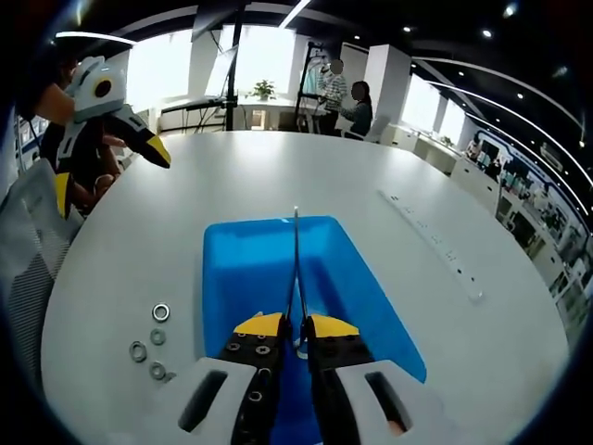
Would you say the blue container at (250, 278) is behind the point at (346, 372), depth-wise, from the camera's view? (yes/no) yes
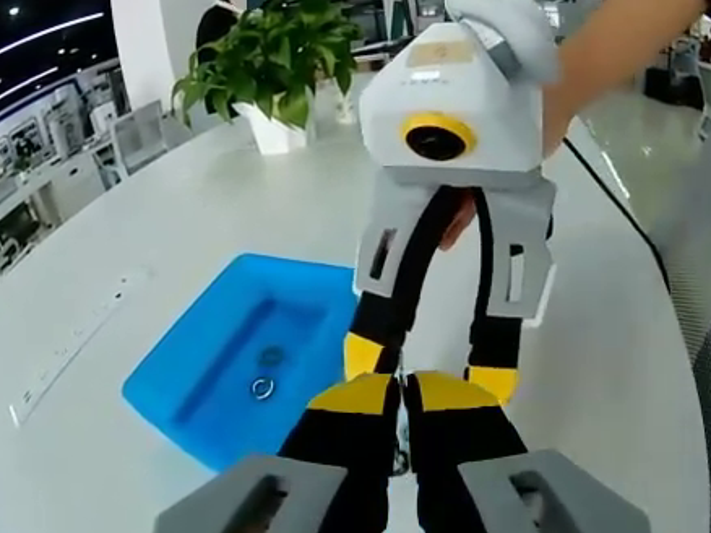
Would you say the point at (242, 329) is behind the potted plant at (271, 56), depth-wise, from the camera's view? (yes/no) no
